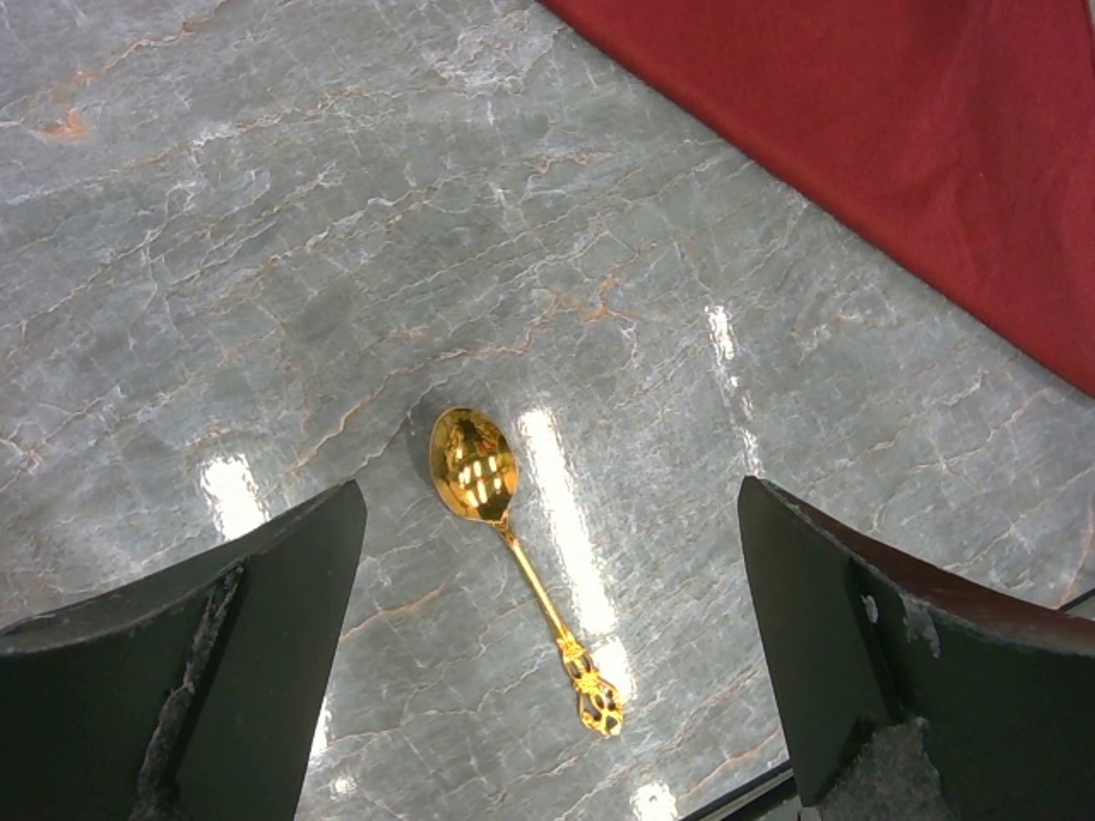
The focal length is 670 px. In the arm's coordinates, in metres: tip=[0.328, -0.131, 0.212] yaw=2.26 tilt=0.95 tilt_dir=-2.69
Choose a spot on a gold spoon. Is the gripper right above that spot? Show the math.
Gold spoon: pixel (473, 466)
Going straight down, the gripper lands at: (443, 464)
Offset right in the image ≈ 0.014 m
Offset up in the image ≈ -0.001 m
Image right, in the arm's axes = (cos(yaw), sin(yaw)) = (cos(2.26), sin(2.26)) = (-0.636, 0.772)
Image up, in the arm's axes = (-sin(yaw), cos(yaw)) = (-0.772, -0.636)
Move = offset right × image right + offset up × image up = 0.014 × (-0.636, 0.772) + (-0.001) × (-0.772, -0.636) = (-0.008, 0.011) m
Target = tip + move = (0.328, -0.131) + (-0.008, 0.011) = (0.320, -0.120) m
Length of the move = √((-0.008)² + 0.011²) = 0.014 m
Lined up (within 0.02 m)? 0.014 < 0.02, so yes
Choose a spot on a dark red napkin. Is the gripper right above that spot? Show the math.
Dark red napkin: pixel (933, 120)
Going straight down, the gripper lands at: (443, 464)
Offset right in the image ≈ 0.326 m
Offset up in the image ≈ 0.219 m
Image right, in the arm's axes = (cos(yaw), sin(yaw)) = (cos(2.26), sin(2.26)) = (-0.636, 0.772)
Image up, in the arm's axes = (-sin(yaw), cos(yaw)) = (-0.772, -0.636)
Move = offset right × image right + offset up × image up = 0.326 × (-0.636, 0.772) + 0.219 × (-0.772, -0.636) = (-0.376, 0.112) m
Target = tip + move = (0.328, -0.131) + (-0.376, 0.112) = (-0.048, -0.019) m
Length of the move = √((-0.376)² + 0.112²) = 0.392 m
Lined up (within 0.02 m)? 0.392 ≥ 0.02, so no
